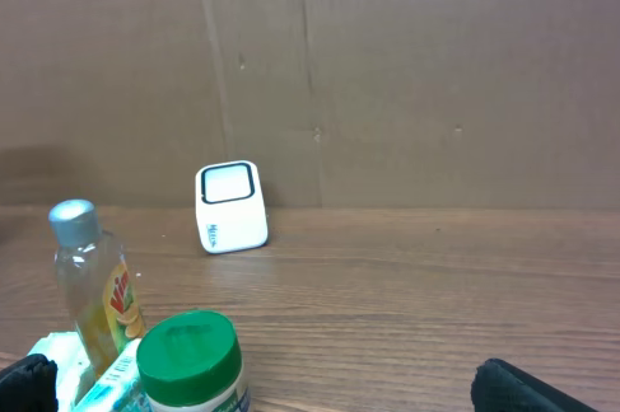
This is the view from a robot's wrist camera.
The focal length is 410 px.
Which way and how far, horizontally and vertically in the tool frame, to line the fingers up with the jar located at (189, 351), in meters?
Go 0.057m left and 0.110m down.
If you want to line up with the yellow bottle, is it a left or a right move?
Looks like left.
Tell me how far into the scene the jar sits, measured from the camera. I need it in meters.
Depth: 0.263m.
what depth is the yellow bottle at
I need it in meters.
It's about 0.307m away.
